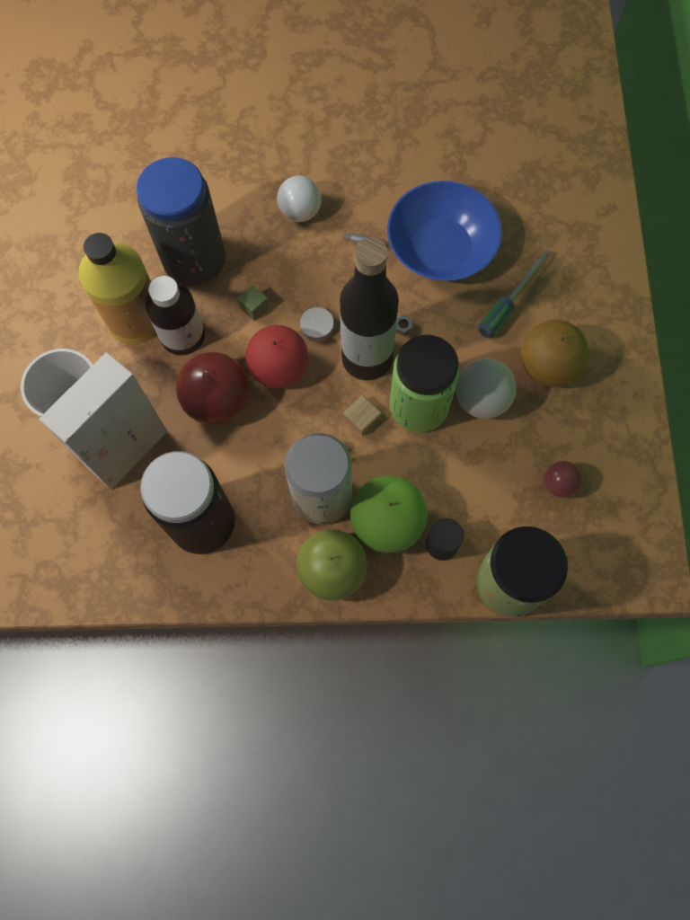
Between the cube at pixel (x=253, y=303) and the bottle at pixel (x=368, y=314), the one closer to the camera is the bottle.
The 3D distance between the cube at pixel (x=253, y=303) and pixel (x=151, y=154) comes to 26.5cm.
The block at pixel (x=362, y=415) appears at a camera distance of 97.8cm.
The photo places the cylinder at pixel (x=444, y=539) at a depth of 90.0cm.
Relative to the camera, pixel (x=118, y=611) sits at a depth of 93.0cm.
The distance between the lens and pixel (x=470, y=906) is 140.8cm.
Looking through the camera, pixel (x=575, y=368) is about 95.3cm away.
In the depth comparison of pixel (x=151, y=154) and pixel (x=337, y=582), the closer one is pixel (x=337, y=582).
